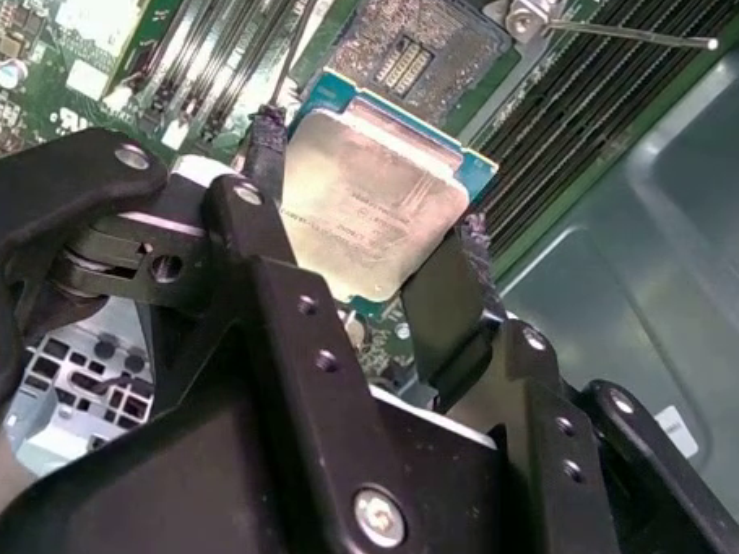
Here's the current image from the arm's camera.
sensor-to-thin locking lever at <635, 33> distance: 21.0 centimetres
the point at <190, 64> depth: 22.1 centimetres
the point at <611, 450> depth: 11.2 centimetres
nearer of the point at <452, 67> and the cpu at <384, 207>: The cpu at <384, 207>
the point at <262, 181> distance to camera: 12.0 centimetres
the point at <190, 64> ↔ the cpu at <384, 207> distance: 11.7 centimetres
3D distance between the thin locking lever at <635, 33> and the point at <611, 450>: 15.2 centimetres
